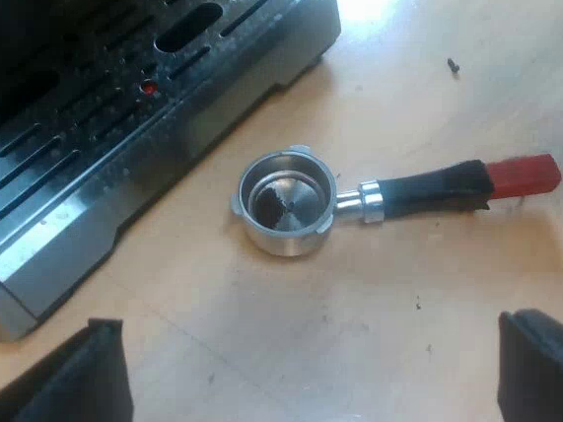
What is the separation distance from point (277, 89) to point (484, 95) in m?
0.16

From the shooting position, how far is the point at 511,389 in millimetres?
112

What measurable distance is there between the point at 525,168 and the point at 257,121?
181 mm

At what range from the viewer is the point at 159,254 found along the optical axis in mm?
369

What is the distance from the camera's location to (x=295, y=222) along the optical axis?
0.37m

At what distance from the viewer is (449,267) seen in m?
0.37

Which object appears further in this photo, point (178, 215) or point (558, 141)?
point (558, 141)

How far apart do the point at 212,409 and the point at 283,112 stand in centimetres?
21.5

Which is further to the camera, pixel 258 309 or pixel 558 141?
pixel 558 141

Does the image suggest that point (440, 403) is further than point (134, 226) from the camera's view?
No

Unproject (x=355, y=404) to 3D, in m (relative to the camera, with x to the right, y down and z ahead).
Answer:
(0.040, 0.106, 0.325)

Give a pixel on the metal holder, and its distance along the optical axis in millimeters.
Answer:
(284,201), 373 millimeters

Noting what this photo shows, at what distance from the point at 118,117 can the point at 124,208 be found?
5.3 centimetres

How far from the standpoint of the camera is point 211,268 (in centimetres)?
36.6

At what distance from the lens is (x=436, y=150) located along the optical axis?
0.42 metres

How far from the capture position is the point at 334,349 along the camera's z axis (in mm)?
341

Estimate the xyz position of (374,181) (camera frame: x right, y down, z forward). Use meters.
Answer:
(0.059, -0.018, 0.379)

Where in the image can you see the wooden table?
(385, 347)

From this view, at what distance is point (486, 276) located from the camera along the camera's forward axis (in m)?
0.37
